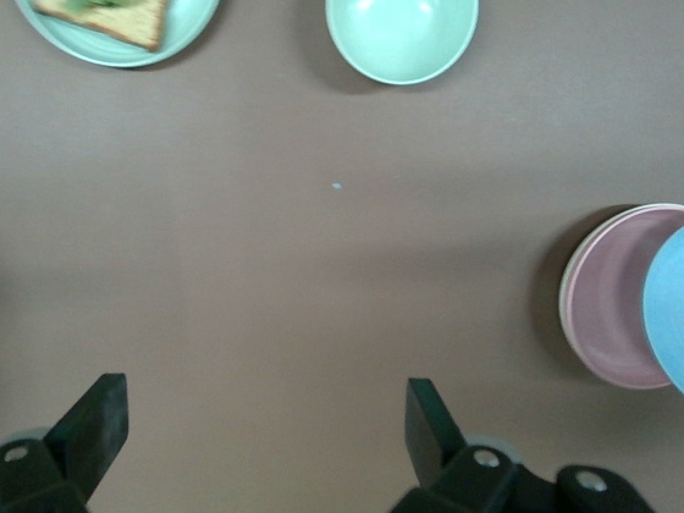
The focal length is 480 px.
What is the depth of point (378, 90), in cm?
48.4
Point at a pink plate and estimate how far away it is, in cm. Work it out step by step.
Position in the image: (601, 293)
Edges: (611, 382), (625, 212)
Span in pixels = sqrt((625 - 611)**2 + (382 - 212)**2) = 171 px
True span ~ 18.2 cm
Depth = focal length * true span / span in pixels = 480 * 18.2 / 171 = 51.1 cm
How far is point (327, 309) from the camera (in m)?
0.521
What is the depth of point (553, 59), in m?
0.484
